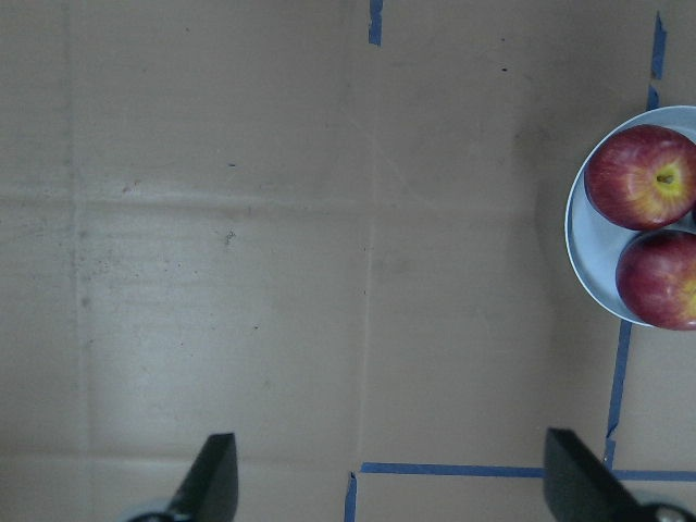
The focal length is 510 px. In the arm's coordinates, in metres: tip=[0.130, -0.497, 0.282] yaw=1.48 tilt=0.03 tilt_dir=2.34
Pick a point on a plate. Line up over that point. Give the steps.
Plate: pixel (595, 244)
Going straight down, the gripper lands at: (359, 303)
Gap right in the picture ≈ 0.201 m
Gap up in the picture ≈ 0.047 m
Picture right, in the arm's axes = (cos(yaw), sin(yaw)) = (cos(1.48), sin(1.48)) = (0.091, 0.996)
Picture up, in the arm's axes = (-sin(yaw), cos(yaw)) = (-0.996, 0.091)
Move = gap right · picture right + gap up · picture up = 0.201 · (0.091, 0.996) + 0.047 · (-0.996, 0.091) = (-0.029, 0.204) m
New position = tip + move = (0.130, -0.497) + (-0.029, 0.204) = (0.101, -0.293) m
Distance to move = √((-0.029)² + 0.204²) = 0.206 m
Already lined up (within 0.02 m)? 0.206 ≥ 0.02, so no
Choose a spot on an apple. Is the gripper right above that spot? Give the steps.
Apple: pixel (642, 173)
Going straight down, the gripper lands at: (359, 303)
Gap right in the picture ≈ 0.201 m
Gap up in the picture ≈ 0.101 m
Picture right, in the arm's axes = (cos(yaw), sin(yaw)) = (cos(1.48), sin(1.48)) = (0.091, 0.996)
Picture up, in the arm's axes = (-sin(yaw), cos(yaw)) = (-0.996, 0.091)
Move = gap right · picture right + gap up · picture up = 0.201 · (0.091, 0.996) + 0.101 · (-0.996, 0.091) = (-0.082, 0.209) m
New position = tip + move = (0.130, -0.497) + (-0.082, 0.209) = (0.048, -0.288) m
Distance to move = √((-0.082)² + 0.209²) = 0.225 m
Lined up (within 0.02 m)? 0.225 ≥ 0.02, so no
